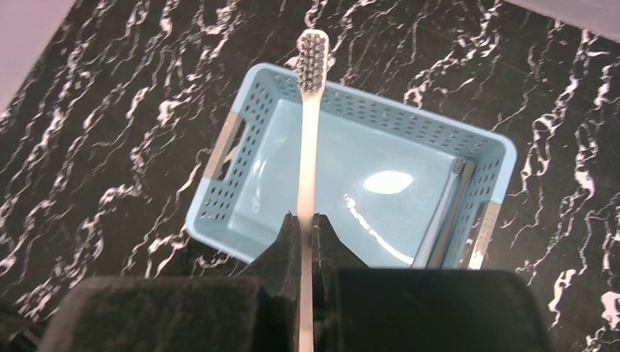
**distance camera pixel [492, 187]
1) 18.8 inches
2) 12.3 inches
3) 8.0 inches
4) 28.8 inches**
2

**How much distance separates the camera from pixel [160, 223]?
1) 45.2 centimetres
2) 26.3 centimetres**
1

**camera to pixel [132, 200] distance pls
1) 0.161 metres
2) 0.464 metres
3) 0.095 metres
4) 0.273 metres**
2

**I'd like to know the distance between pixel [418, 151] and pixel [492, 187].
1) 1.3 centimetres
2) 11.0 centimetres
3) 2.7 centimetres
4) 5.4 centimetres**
2

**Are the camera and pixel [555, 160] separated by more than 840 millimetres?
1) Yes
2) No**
2

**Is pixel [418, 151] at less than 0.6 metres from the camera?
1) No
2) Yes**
2

